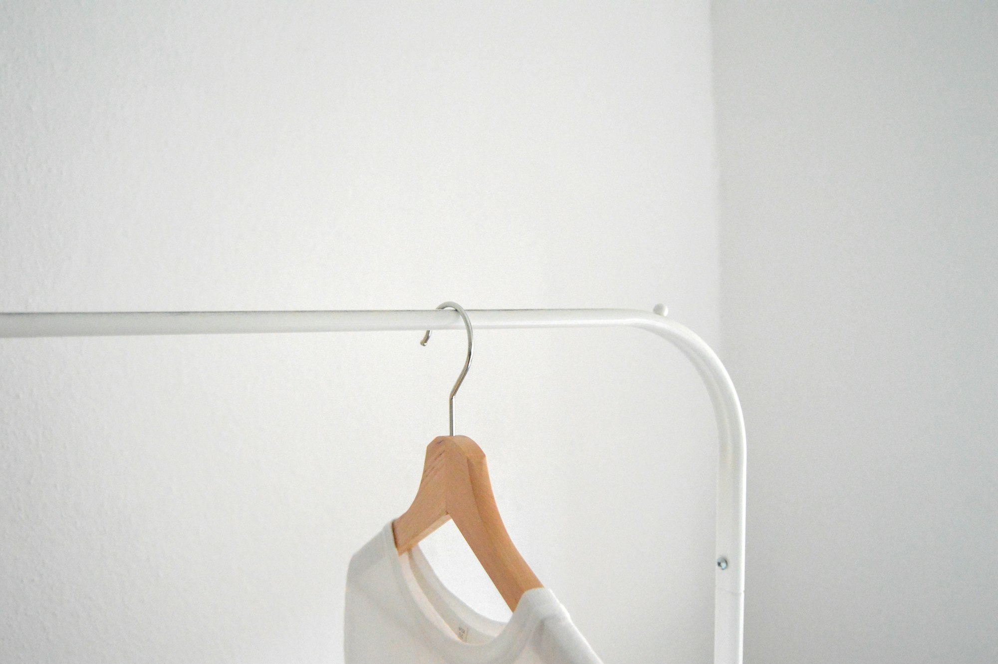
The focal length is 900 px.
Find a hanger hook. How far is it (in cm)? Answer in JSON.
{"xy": [466, 360], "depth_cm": 68.2}
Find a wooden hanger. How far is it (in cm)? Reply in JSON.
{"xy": [464, 502], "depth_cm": 66.2}
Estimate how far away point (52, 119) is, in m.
0.904
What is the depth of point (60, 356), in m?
0.915
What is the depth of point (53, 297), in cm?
90.8
